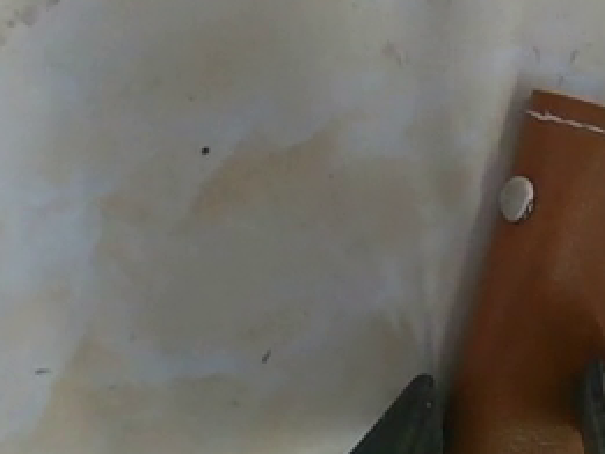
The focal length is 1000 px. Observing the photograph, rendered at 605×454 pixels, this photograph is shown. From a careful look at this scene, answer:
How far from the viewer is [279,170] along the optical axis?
132 millimetres

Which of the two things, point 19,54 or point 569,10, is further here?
point 569,10

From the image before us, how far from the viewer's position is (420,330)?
0.484ft

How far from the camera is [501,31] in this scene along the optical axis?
5.47 inches

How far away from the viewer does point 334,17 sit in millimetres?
129

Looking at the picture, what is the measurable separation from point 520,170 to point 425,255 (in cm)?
1.8

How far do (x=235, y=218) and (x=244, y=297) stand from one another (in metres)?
0.011

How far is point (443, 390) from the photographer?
0.152 m

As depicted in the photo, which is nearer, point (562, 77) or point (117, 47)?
point (117, 47)

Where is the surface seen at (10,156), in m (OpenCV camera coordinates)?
(-0.031, -0.008, 0.119)

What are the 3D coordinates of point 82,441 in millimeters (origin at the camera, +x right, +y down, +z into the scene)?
(-26, 27, 132)

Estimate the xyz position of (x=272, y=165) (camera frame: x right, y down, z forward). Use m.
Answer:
(-0.003, -0.008, 0.131)

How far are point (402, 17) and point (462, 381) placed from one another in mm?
53

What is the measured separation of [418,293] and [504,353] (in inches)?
0.61

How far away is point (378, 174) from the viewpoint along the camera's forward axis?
138 mm

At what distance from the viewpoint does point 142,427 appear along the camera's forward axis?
13.4 centimetres

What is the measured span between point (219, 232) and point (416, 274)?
30 mm

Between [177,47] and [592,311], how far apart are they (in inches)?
2.79

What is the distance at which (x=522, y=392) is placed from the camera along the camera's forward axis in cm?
14.7

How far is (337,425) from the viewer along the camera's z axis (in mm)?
147
